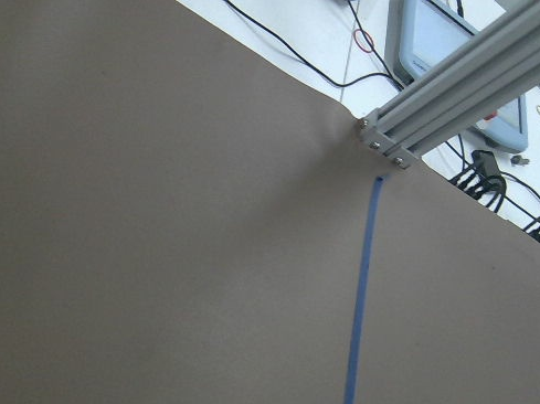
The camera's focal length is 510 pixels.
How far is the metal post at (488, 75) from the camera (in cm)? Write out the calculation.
Real size: about 6.1 cm
Opposite edges: (468, 42), (505, 103)
Size in pixels = sqrt((505 - 468)^2 + (103 - 42)^2) = 71 px
Depth = focal length * real size / size in pixels = 510 * 6.1 / 71 = 43.8 cm
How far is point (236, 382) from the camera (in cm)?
37.2
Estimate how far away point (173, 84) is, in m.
0.43
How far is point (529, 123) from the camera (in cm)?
99.0
